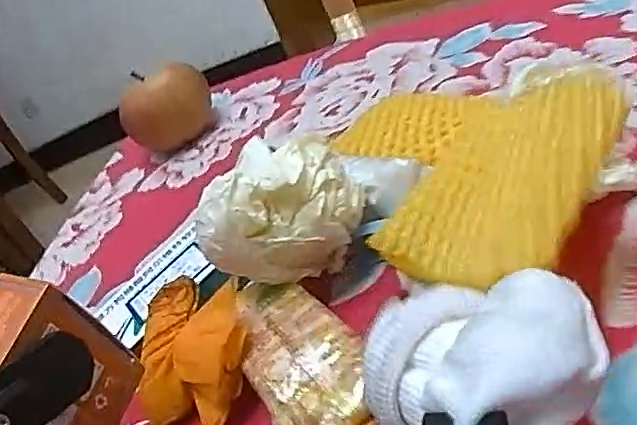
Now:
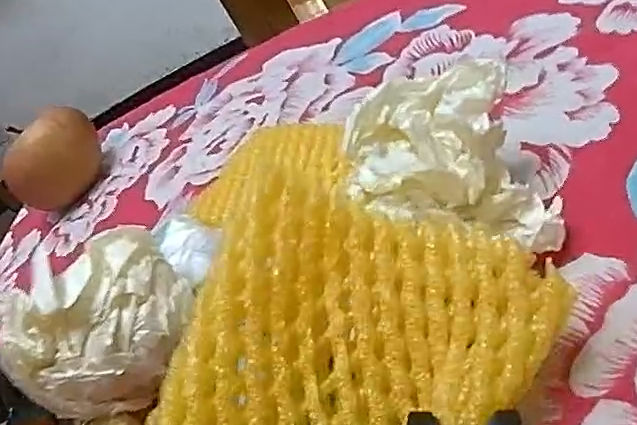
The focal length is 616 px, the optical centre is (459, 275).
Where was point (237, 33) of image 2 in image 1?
[277, 37]
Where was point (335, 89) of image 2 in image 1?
[440, 76]
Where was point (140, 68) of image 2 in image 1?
[179, 59]
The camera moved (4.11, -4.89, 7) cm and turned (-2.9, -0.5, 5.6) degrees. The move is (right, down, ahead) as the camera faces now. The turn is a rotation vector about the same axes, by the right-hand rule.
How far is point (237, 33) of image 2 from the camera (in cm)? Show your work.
In image 1: (277, 37)
Lens distortion: too large to triangulate
Depth by eye ≈ 170.6 cm
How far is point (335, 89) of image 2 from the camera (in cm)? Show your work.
In image 1: (440, 76)
Lens distortion: too large to triangulate
Depth by eye ≈ 29.6 cm
